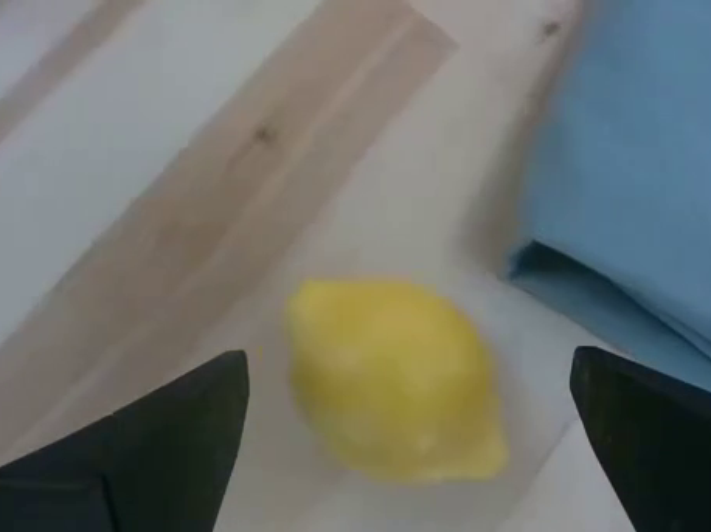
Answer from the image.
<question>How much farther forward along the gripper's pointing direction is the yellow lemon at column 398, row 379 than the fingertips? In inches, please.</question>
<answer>0.3</answer>
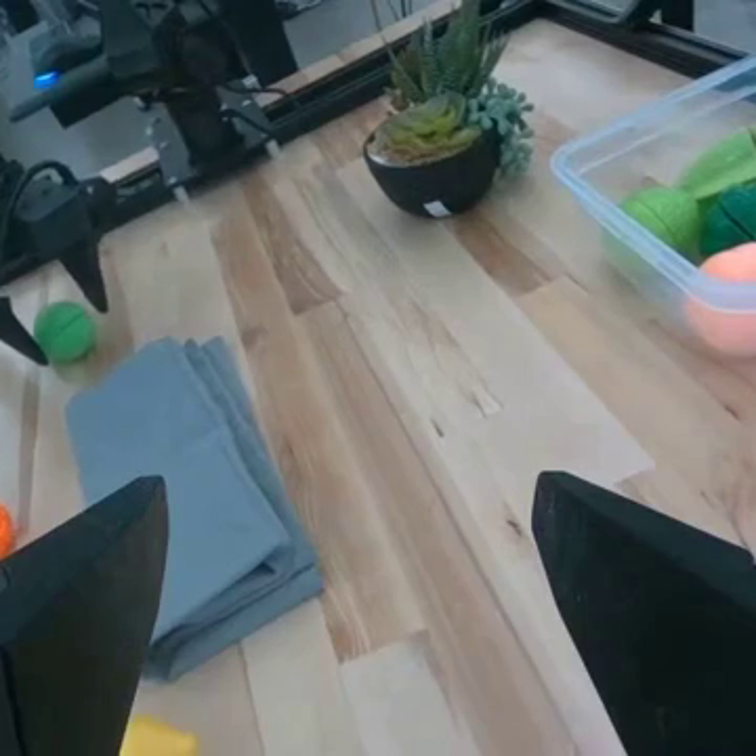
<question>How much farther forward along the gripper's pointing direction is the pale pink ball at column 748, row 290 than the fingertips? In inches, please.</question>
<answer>7.5</answer>
